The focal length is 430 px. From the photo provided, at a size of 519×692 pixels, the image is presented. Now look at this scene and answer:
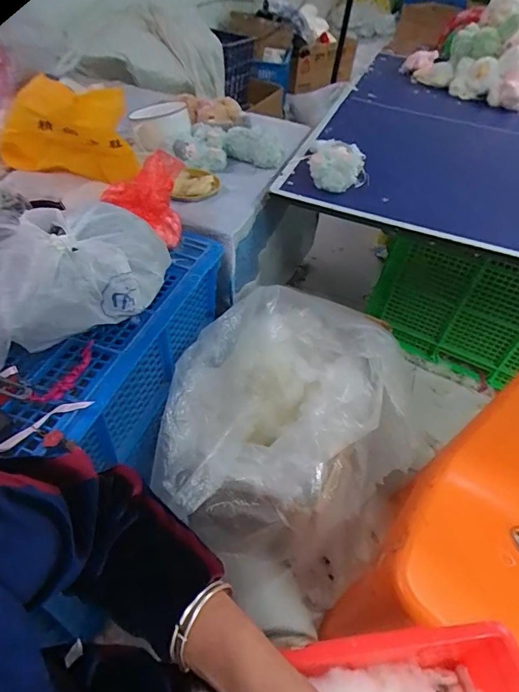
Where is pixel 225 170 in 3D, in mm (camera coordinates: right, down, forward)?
(-79, -408, 994)

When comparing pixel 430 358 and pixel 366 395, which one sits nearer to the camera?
pixel 366 395

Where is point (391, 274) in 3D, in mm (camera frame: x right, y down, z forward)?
(364, -196, 1188)

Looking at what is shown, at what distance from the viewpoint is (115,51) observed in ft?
4.213

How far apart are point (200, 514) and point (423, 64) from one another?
1753 millimetres

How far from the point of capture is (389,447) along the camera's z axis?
0.806m

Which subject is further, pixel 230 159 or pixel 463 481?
pixel 230 159

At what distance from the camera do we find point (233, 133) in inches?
39.07

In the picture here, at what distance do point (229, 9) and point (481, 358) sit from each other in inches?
75.00

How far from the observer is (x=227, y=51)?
1500mm

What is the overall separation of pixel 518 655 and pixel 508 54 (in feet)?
5.678

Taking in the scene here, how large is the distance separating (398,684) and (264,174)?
92.0 cm

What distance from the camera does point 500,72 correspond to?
4.646 ft

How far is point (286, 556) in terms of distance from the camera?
0.804 metres

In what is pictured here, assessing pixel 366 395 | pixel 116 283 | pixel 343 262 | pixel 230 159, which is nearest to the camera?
pixel 116 283

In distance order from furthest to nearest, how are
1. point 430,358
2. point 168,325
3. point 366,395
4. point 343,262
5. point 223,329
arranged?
point 343,262
point 430,358
point 366,395
point 223,329
point 168,325

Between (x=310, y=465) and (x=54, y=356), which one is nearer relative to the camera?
(x=54, y=356)

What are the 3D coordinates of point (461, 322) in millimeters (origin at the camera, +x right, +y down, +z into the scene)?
(567, -66, 1211)

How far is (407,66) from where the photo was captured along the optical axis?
158.3 centimetres

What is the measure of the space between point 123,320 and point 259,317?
28.0 cm

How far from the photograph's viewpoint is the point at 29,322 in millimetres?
519

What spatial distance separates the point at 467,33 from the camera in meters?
1.430

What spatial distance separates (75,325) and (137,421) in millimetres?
193
